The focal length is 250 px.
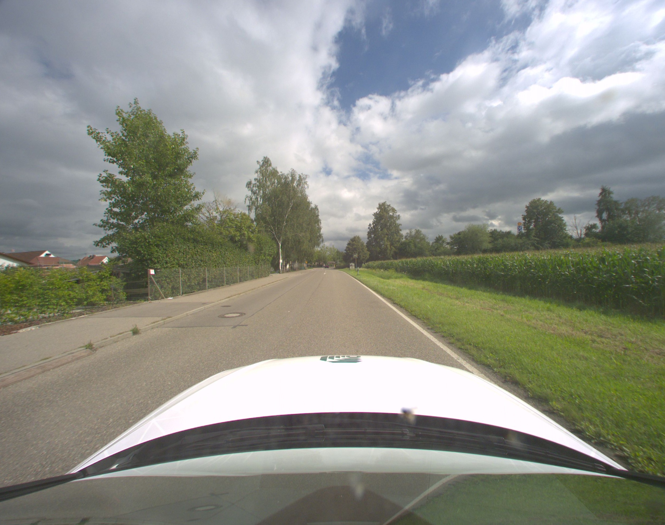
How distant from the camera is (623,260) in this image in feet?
24.9

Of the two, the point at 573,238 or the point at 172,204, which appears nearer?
the point at 172,204

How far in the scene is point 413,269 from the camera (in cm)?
2709

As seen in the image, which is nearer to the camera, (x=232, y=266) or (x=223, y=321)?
(x=223, y=321)

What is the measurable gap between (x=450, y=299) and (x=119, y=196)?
15.2m

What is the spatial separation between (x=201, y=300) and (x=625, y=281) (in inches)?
598

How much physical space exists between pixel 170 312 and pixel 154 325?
137 centimetres

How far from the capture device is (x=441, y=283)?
1776 cm

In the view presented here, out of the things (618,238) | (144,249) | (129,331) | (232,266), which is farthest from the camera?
(618,238)

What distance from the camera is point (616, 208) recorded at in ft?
254

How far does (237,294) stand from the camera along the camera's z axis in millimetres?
11619

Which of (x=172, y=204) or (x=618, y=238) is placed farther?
(x=618, y=238)

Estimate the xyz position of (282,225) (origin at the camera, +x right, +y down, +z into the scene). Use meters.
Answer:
(-8.09, -5.19, 36.83)

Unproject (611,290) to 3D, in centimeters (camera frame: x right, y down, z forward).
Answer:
(882, 92, 799)

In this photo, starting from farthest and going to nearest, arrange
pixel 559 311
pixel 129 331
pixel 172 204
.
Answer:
1. pixel 172 204
2. pixel 559 311
3. pixel 129 331

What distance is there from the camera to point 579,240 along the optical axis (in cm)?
7793

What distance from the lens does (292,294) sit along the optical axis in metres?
12.0

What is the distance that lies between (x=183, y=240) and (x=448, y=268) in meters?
17.4

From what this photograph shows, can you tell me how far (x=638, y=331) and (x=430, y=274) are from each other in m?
16.0

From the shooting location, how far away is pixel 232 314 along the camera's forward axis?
7.47 meters

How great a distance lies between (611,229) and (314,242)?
89453mm

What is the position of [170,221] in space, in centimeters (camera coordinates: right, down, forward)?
(-825, -195, 1231)

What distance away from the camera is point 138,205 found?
13164mm
